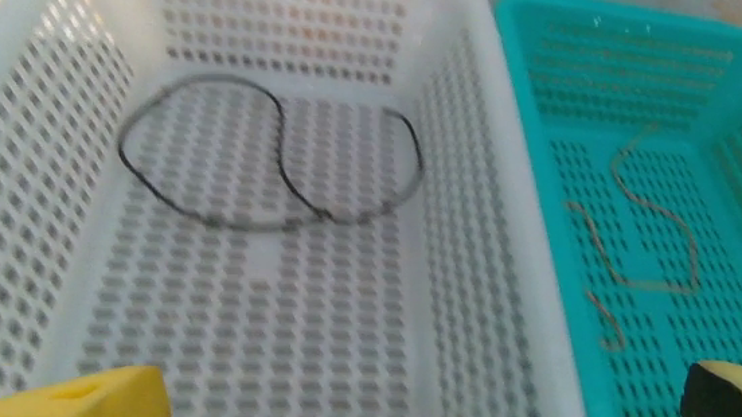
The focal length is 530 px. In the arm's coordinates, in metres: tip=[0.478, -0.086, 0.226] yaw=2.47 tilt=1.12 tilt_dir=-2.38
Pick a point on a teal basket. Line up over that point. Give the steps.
Teal basket: pixel (609, 12)
Going straight down, the gripper lands: below the picture
Gap right in the picture ≈ 0.167 m
Gap up in the picture ≈ 0.307 m
Picture right, in the arm's axes = (cos(yaw), sin(yaw)) = (cos(2.47), sin(2.47)) = (-0.783, 0.622)
Picture up, in the arm's axes = (-sin(yaw), cos(yaw)) = (-0.622, -0.783)
Move = gap right · picture right + gap up · picture up = 0.167 · (-0.783, 0.622) + 0.307 · (-0.622, -0.783) = (-0.322, -0.137) m
New position = tip + move = (0.478, -0.086) + (-0.322, -0.137) = (0.156, -0.223) m
Distance to move = √((-0.322)² + (-0.137)²) = 0.350 m
Lined up to begin with (within 0.02 m)? 0.350 ≥ 0.02, so no
